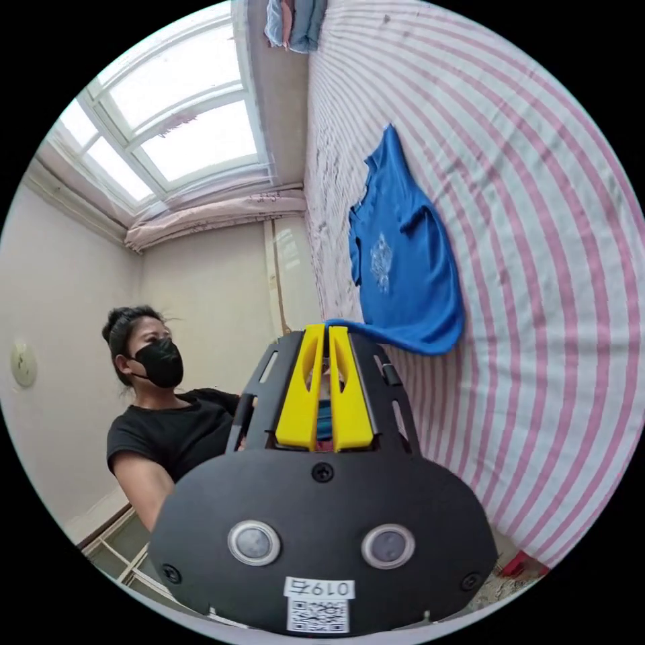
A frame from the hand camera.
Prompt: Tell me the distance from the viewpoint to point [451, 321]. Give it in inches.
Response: 10.9 in

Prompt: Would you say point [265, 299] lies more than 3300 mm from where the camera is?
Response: nope

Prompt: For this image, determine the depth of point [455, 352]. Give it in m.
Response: 0.281 m

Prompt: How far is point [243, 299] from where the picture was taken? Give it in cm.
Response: 227.8 cm

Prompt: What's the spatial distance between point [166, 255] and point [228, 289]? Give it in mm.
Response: 1374 mm

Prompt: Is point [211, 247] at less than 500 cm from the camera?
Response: yep

